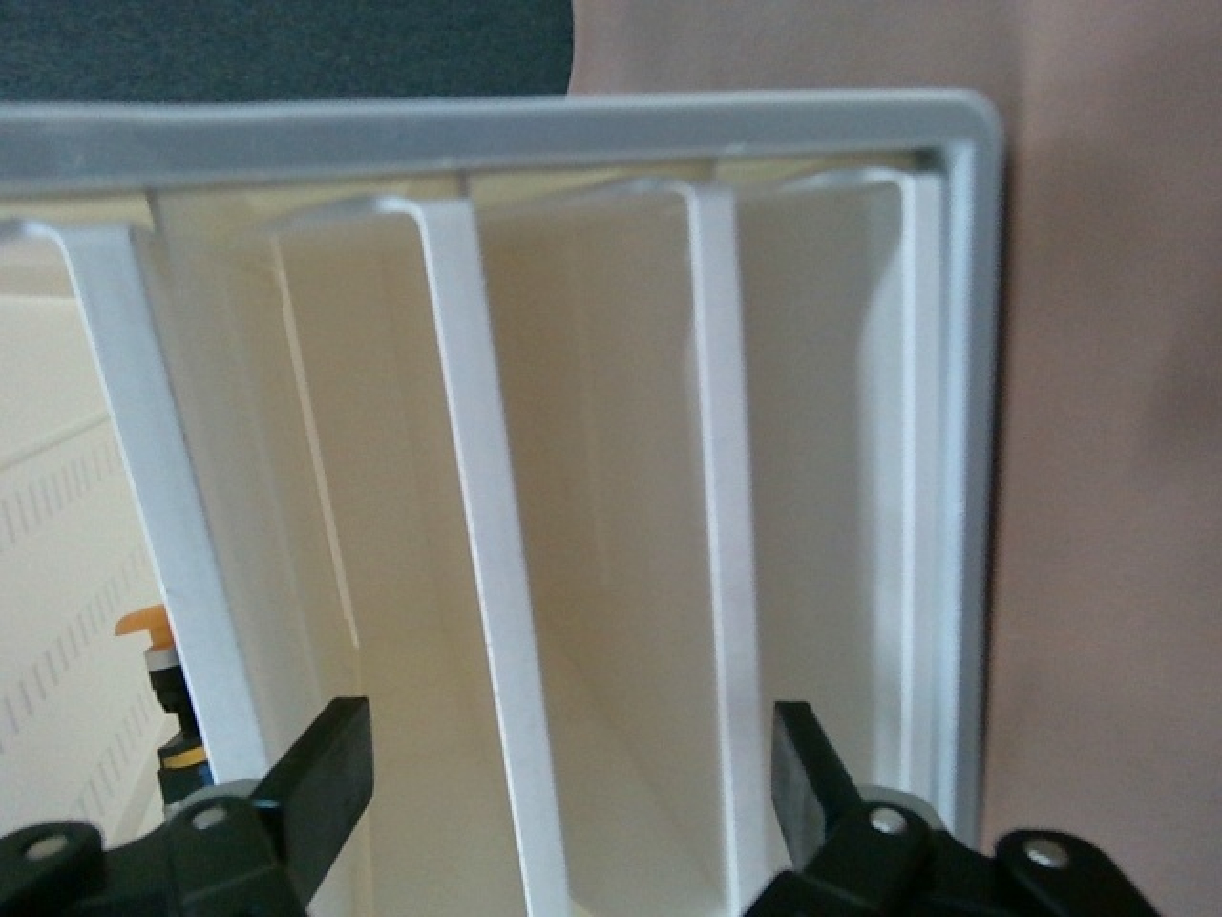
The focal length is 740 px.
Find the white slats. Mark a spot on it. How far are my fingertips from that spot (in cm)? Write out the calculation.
Where the fingertips would meet: pixel (570, 746), depth ≈ 16.4 cm
White slats: pixel (503, 575), depth ≈ 17.3 cm
Ahead = object depth − fingertip depth = 17.3 − 16.4 = 0.9 cm
Right of the fingertips ≈ -1.6 cm
Down from the fingertips ≈ -3.7 cm
Distance = √(ahead² + right² + down²) = √(0.9² + (-1.6)² + (-3.7)²) = 4.1 cm
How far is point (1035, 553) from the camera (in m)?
0.221
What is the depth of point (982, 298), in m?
0.213
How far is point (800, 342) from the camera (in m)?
0.272
